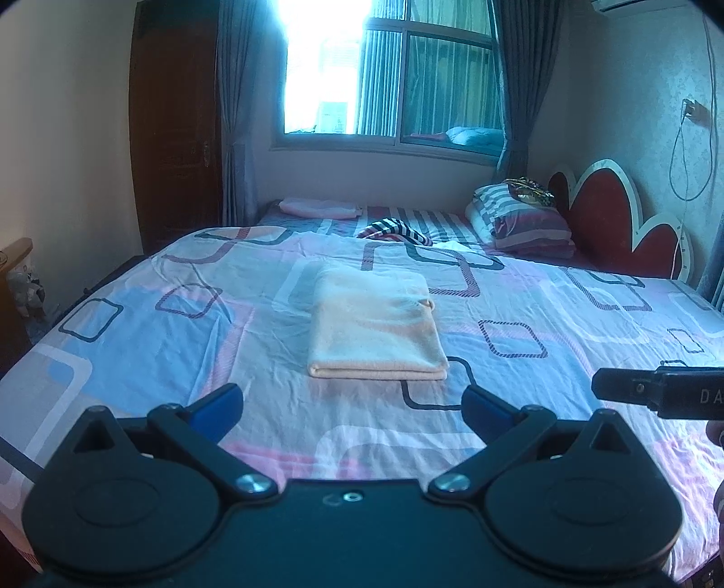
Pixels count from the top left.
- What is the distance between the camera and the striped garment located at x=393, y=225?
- 50.5 inches
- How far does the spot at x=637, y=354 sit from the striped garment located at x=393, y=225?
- 38.6 inches
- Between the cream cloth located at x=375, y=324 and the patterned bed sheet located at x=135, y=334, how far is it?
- 14.4 inches
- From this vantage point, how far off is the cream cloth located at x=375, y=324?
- 18.7 inches
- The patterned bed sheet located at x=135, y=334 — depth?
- 17.0 inches
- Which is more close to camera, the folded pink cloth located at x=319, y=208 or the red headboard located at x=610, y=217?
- the red headboard
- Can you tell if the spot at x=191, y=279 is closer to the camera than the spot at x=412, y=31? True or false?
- true
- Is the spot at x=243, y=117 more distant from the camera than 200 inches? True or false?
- false
